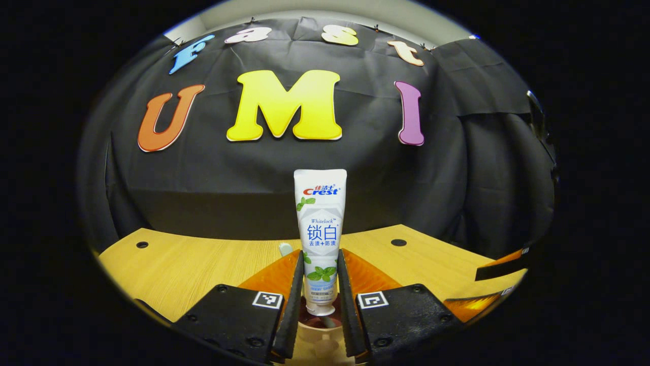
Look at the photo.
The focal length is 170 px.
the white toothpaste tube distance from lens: 4.6 inches
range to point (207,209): 14.8 inches
